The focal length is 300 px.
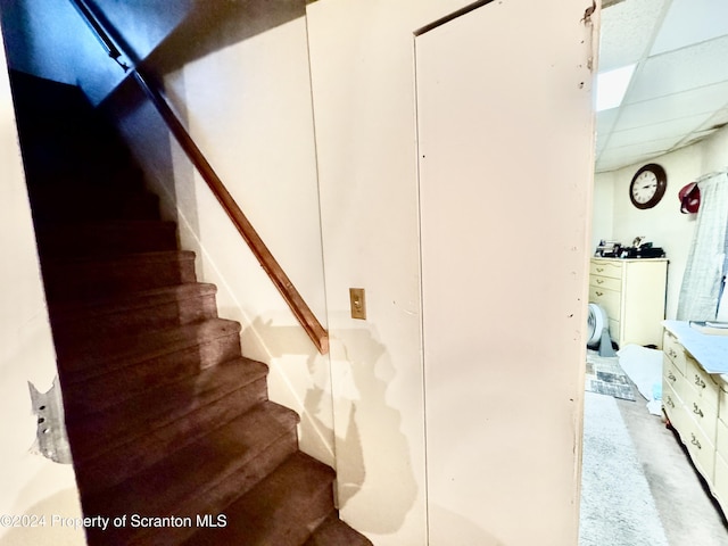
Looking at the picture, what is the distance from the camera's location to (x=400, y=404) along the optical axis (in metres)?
1.12

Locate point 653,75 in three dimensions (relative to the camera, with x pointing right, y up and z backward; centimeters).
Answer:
(168, 114, -173)

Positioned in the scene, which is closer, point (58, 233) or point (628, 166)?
point (58, 233)

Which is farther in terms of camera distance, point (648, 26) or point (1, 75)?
point (648, 26)

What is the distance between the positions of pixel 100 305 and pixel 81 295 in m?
0.17

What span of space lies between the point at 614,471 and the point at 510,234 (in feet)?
7.22

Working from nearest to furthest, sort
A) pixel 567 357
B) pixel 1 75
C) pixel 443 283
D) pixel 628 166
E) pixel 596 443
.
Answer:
pixel 1 75, pixel 567 357, pixel 443 283, pixel 596 443, pixel 628 166

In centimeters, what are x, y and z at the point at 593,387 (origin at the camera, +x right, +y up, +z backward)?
(230, -115, -300)

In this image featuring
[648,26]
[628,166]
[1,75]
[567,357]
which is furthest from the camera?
[628,166]

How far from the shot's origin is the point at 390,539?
123 cm

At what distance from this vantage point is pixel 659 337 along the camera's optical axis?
3.53 metres

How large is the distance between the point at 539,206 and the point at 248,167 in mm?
1301

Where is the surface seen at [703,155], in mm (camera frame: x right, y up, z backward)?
(3463, 1201, -3049)

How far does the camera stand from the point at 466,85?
33.2 inches

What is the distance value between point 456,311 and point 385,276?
0.28 meters

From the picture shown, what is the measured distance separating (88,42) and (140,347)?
259cm

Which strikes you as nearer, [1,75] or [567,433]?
[1,75]

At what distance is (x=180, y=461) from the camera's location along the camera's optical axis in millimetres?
1229

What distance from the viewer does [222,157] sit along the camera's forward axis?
1.60m

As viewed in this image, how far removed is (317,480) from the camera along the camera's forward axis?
135 centimetres

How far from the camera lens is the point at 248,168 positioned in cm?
149

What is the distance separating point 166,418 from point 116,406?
0.69 ft

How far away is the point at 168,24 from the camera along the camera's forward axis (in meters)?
1.68
